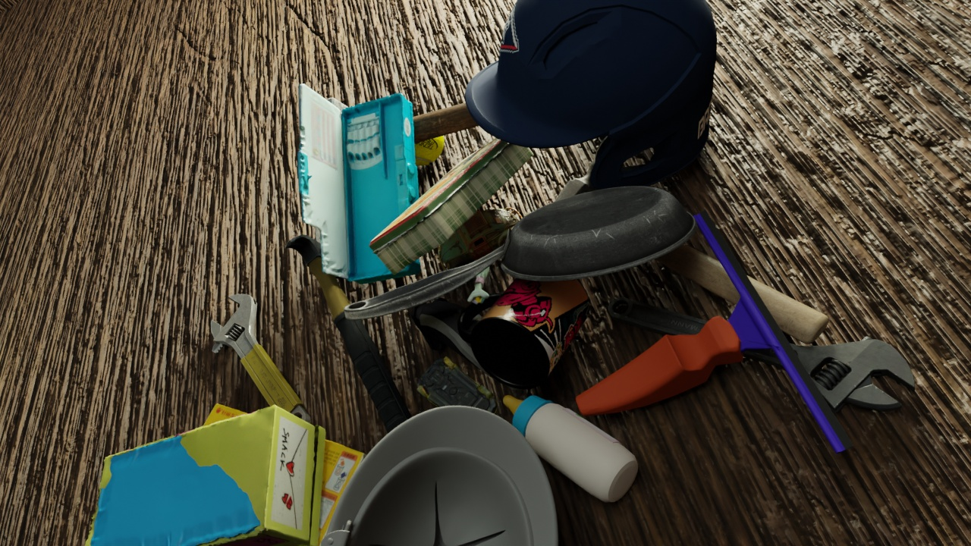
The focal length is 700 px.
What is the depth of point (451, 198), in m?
0.77
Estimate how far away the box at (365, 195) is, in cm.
81.9
